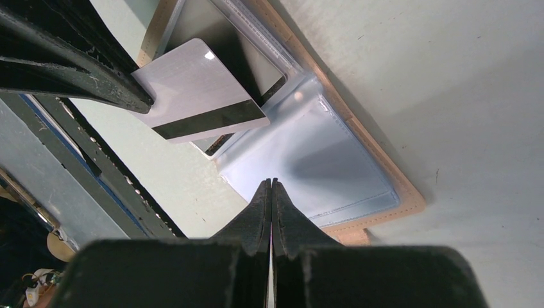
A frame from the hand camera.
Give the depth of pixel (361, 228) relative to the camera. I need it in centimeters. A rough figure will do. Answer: approx. 16 cm
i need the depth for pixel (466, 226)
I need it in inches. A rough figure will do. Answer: approx. 5 in
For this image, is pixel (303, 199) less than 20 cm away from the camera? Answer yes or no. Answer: yes
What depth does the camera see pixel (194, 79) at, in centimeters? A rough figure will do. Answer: approx. 13 cm
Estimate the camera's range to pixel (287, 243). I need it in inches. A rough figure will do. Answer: approx. 3 in
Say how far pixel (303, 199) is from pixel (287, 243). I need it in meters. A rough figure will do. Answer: approx. 0.09 m
